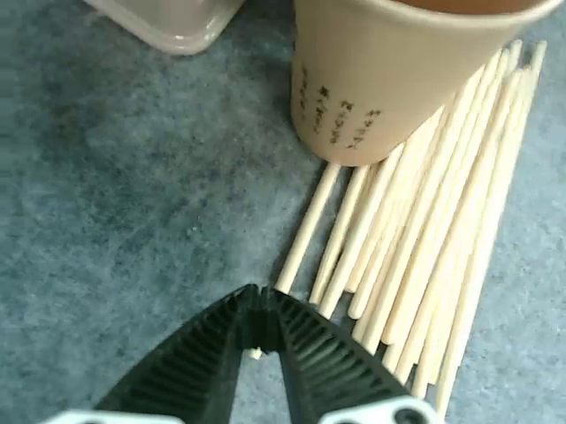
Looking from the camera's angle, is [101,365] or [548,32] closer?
[101,365]

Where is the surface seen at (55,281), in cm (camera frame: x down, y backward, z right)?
(2.8, -16.4, -9.8)

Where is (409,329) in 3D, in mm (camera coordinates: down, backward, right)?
(51, -176, 51)

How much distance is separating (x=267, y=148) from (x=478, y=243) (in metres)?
0.11

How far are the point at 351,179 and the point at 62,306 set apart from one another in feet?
0.44

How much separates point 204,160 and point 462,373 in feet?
0.50

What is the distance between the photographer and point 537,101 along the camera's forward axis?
0.21 metres

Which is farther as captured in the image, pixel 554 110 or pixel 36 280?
pixel 554 110

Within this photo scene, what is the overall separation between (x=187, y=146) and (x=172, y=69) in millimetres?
36

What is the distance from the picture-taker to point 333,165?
18.6 centimetres

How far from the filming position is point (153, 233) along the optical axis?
0.577 feet

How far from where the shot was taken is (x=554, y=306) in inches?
7.97

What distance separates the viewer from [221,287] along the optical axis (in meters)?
0.18

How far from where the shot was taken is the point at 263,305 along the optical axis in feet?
0.38

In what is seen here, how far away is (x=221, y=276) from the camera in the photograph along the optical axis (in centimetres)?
18.2

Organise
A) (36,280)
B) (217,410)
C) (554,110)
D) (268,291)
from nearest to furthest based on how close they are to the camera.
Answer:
(217,410) → (268,291) → (36,280) → (554,110)

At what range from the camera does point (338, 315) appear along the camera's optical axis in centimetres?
18.0

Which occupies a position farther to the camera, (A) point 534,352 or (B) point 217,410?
(A) point 534,352

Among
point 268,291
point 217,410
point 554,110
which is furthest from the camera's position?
point 554,110

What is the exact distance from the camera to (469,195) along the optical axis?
192 mm

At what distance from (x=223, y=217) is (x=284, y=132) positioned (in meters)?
0.05

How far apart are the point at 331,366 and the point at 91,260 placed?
122 mm

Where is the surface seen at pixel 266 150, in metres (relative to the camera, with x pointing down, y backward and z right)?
(-0.030, -0.193, -0.013)
